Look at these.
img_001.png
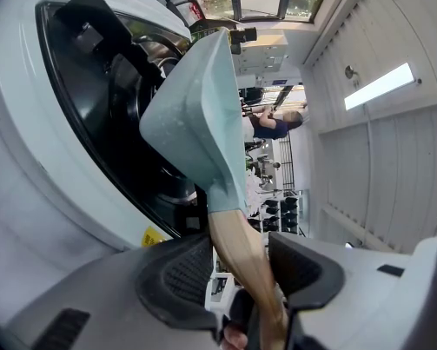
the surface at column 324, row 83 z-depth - 2.08 m
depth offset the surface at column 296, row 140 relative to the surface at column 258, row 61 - 1.78 m
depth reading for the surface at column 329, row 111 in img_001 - 2.19 m
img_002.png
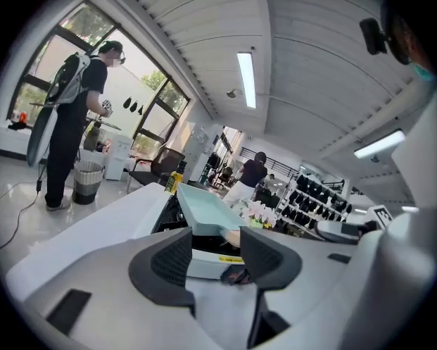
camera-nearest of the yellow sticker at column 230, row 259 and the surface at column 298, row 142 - The yellow sticker at column 230, row 259
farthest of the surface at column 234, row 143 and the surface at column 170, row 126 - The surface at column 234, row 143
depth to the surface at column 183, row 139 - 2.67 m
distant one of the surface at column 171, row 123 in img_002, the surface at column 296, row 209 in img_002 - The surface at column 171, row 123 in img_002
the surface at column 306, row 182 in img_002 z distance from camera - 2.23 m
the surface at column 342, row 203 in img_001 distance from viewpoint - 2.17 m
